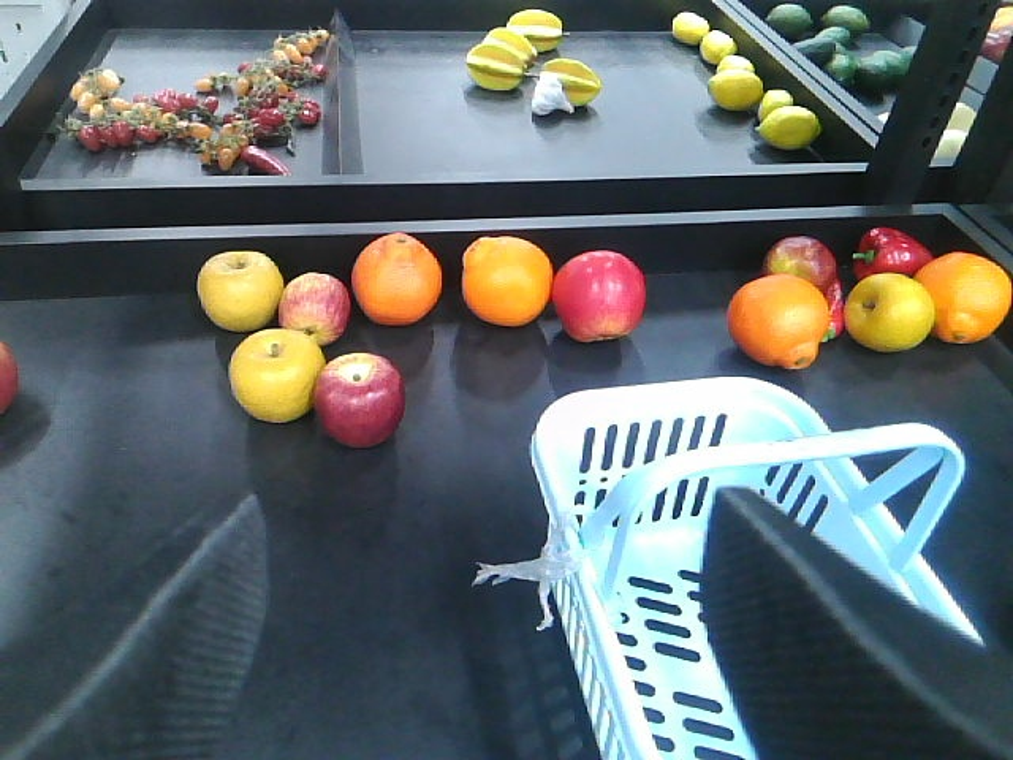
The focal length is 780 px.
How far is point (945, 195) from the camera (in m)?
1.015
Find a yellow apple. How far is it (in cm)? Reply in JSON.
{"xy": [241, 284], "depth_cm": 74.8}
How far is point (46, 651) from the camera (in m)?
0.081
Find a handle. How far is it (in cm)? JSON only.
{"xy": [736, 463], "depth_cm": 36.7}
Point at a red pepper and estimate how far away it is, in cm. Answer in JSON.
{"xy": [888, 249], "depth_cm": 86.2}
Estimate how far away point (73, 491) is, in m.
0.627
